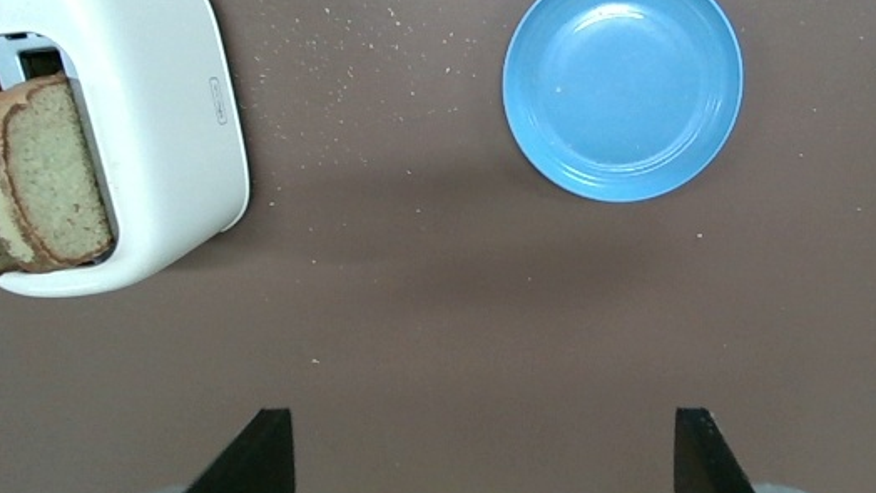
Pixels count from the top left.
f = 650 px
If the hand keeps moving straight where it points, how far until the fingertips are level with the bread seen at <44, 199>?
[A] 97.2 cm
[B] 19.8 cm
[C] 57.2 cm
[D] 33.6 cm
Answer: [B]
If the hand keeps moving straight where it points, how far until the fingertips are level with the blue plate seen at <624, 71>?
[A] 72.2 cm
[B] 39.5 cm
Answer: [B]
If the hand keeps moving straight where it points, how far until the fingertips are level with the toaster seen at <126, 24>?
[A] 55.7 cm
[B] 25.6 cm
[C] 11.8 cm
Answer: [B]
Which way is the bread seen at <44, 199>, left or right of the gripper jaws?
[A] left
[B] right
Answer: [A]
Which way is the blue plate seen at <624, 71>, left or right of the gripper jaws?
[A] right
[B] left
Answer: [A]
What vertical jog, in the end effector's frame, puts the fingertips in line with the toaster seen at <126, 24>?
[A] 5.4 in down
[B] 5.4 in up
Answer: [B]
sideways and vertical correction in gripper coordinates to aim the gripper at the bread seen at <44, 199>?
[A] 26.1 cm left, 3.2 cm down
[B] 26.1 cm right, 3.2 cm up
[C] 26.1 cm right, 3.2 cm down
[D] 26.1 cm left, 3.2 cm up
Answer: [D]
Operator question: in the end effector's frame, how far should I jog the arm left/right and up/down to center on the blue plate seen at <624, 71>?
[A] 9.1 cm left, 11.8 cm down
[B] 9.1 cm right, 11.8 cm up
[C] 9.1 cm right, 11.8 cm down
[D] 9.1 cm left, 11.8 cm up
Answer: [B]
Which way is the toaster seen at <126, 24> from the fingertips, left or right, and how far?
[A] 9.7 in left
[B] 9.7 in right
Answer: [A]
